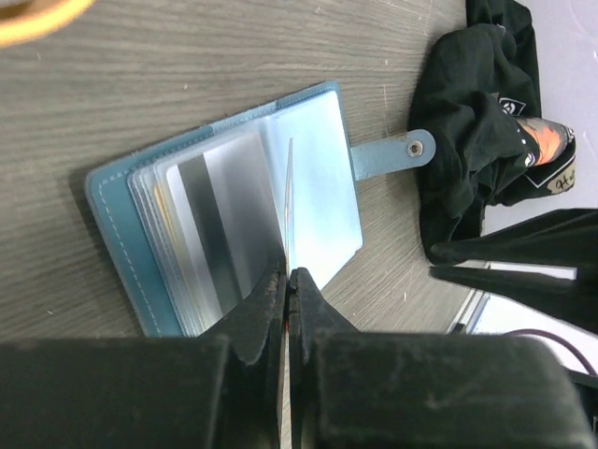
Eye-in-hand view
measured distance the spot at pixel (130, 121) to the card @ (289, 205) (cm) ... 8.0
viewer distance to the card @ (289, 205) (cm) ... 18.7
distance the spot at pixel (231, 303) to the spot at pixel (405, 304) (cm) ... 24.1
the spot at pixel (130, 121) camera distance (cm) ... 13.1
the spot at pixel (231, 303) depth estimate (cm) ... 15.5
